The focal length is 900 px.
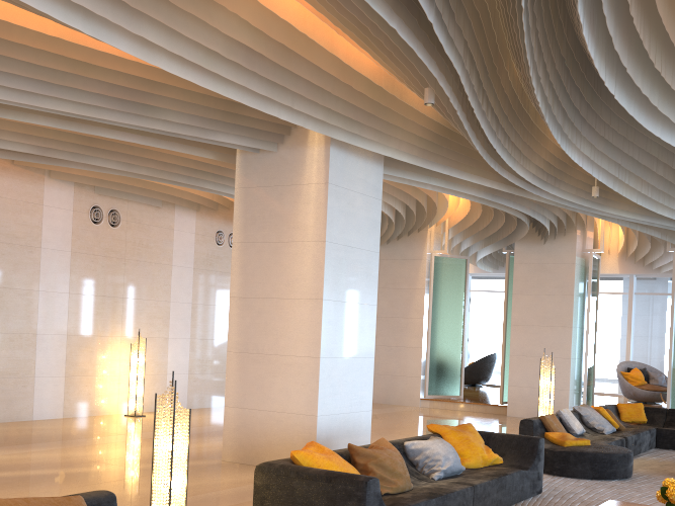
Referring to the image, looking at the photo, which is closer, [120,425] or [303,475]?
[303,475]

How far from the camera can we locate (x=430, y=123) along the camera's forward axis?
10.2 meters

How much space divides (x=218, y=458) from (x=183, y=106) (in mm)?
3999

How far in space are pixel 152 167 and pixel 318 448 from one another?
6.27 metres

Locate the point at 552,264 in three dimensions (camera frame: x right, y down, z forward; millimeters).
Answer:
(4280, 247, 18205)

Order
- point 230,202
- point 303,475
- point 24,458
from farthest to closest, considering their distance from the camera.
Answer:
point 230,202 → point 24,458 → point 303,475

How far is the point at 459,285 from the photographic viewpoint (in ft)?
66.4

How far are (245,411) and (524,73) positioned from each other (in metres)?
4.82

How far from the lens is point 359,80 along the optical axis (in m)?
8.73

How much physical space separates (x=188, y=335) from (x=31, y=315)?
12.1 feet

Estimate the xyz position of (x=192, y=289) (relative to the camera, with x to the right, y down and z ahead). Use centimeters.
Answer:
(-267, 68, 1646)

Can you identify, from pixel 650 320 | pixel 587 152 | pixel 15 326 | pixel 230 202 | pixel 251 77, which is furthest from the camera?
pixel 650 320

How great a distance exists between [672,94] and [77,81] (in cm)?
542

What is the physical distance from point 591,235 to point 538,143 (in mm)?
8668

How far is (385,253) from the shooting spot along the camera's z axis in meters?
20.4

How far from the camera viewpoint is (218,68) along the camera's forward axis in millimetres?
7421

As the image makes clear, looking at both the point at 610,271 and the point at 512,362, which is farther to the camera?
the point at 610,271

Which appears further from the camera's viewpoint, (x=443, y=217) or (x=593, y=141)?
(x=443, y=217)

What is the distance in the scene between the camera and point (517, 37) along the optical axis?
21.8 feet

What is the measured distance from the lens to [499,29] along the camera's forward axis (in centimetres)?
754

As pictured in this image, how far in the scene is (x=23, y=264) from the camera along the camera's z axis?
515 inches

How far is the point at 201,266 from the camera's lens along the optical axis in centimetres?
1670

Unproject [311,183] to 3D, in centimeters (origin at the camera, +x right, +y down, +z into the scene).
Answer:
(-29, -75, 983)
